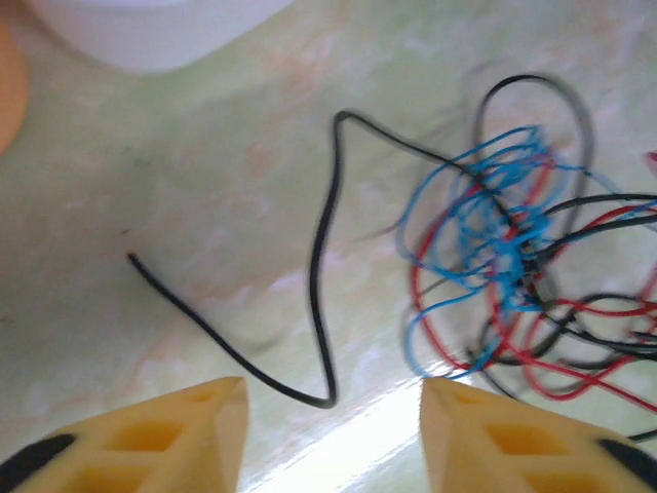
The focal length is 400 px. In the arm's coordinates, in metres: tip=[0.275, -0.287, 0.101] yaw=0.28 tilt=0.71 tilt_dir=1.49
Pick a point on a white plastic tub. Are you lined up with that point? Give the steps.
White plastic tub: at (130, 35)
Where the gripper would land if lowered straight down: (277, 340)
Gap right in the image ≈ -0.058 m
Gap up in the image ≈ 0.102 m
Image right, in the arm's axes = (cos(yaw), sin(yaw)) = (cos(0.28), sin(0.28)) = (0.961, 0.276)
Image up, in the arm's axes = (-sin(yaw), cos(yaw)) = (-0.276, 0.961)
Move = gap right * image right + gap up * image up = -0.058 * (0.961, 0.276) + 0.102 * (-0.276, 0.961) = (-0.084, 0.082) m
New position = tip + move = (0.275, -0.287) + (-0.084, 0.082) = (0.191, -0.205) m
Distance to move = sqrt((-0.084)^2 + 0.082^2) = 0.117 m
Lined up (within 0.02 m)? 0.117 >= 0.02, so no
